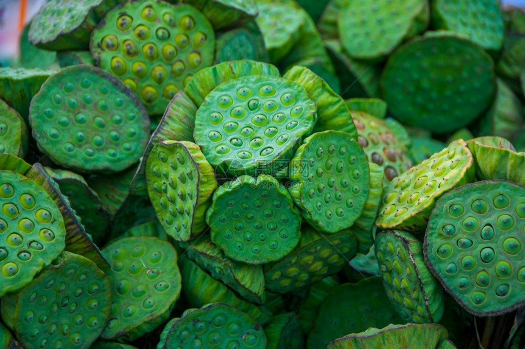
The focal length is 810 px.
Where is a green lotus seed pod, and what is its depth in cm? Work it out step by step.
Position in the image: (89, 121)
Edges: (36, 94), (143, 149)
Size in pixels = √((143 - 36)² + (149 - 94)²) = 120 px
Real size ≈ 10.0 cm
Depth = focal length × real size / size in pixels = 810 × 10.0 / 120 = 67.5 cm
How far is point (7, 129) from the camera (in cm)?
65.7
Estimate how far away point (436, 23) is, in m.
0.86
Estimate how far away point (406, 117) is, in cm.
88.5
